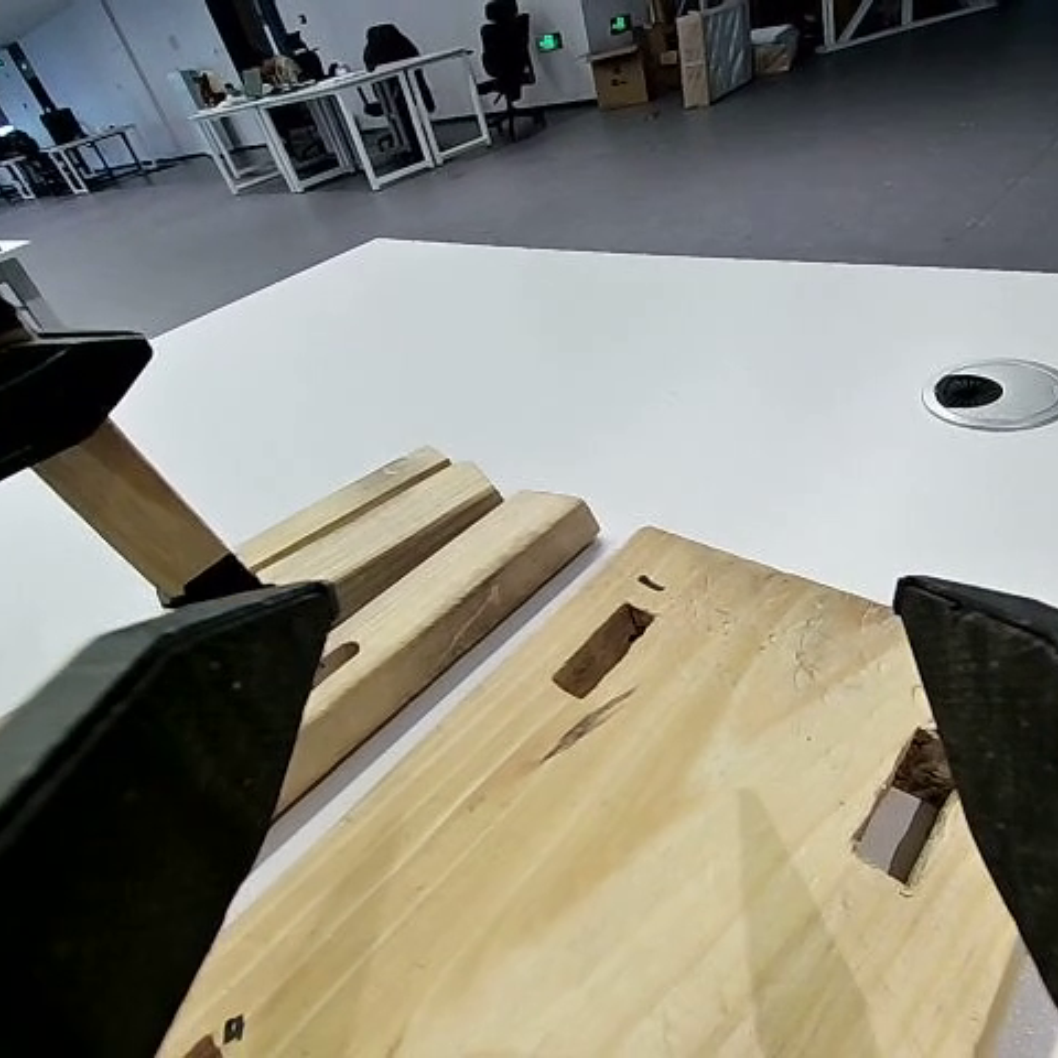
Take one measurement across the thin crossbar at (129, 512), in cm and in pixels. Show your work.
Physical size: about 2.8 cm
Edges: (101, 539), (166, 479)
Size in the image = sqrt((166 - 101)^2 + (539 - 479)^2) = 88 px
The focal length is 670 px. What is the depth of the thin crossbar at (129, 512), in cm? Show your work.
Distance = focal length * physical size / size in the image = 670 * 2.8 / 88 = 21.3 cm
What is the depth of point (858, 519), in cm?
24.3
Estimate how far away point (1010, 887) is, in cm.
7.2
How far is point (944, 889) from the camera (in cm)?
12.4
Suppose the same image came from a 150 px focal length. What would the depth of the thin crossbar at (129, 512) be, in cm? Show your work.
Distance = focal length * physical size / size in the image = 150 * 2.8 / 88 = 4.8 cm
